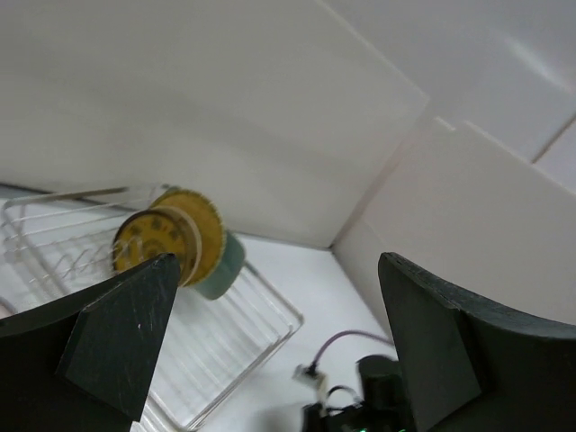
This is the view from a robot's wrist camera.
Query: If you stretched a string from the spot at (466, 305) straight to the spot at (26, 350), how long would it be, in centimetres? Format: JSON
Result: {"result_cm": 10}
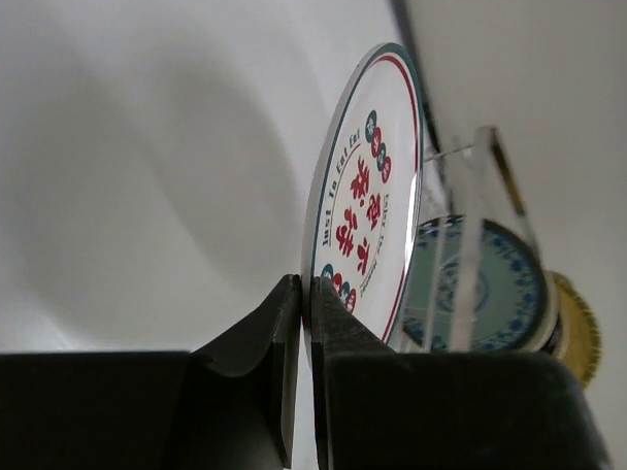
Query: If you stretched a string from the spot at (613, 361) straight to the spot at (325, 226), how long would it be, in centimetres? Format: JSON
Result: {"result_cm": 73}
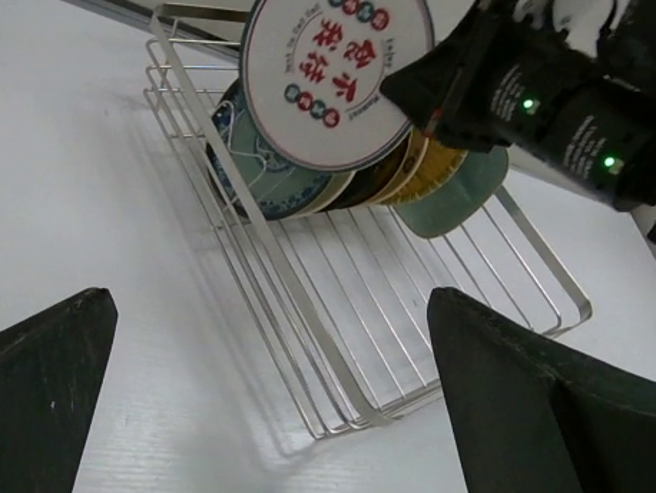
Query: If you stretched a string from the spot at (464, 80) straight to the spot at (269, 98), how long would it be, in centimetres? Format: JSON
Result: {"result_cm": 18}
